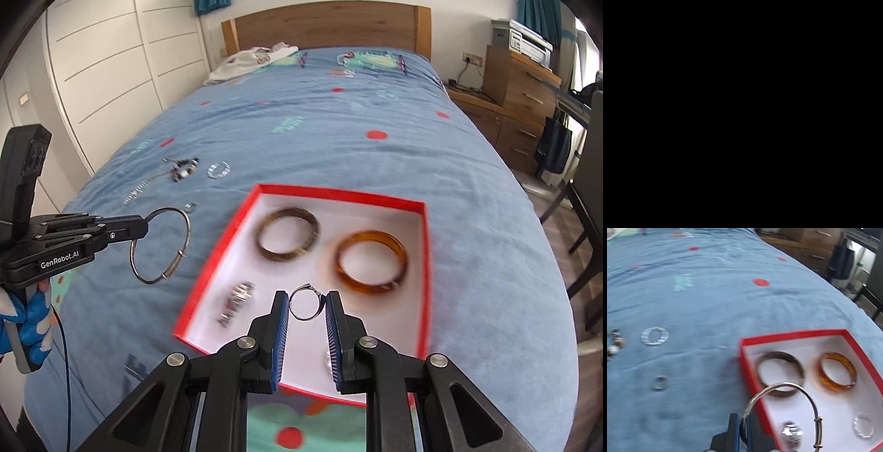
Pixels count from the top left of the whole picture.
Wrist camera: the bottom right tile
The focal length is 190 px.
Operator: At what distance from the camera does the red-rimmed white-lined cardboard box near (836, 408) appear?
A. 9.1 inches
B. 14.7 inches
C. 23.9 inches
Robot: A
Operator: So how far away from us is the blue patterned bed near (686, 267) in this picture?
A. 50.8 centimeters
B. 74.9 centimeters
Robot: A
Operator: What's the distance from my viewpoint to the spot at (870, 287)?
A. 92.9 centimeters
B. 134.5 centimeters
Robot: A
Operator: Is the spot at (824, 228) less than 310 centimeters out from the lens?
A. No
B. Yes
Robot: B
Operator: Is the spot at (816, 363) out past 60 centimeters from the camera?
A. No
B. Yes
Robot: A
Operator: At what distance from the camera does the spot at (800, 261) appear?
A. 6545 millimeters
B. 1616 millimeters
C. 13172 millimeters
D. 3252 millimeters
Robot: B
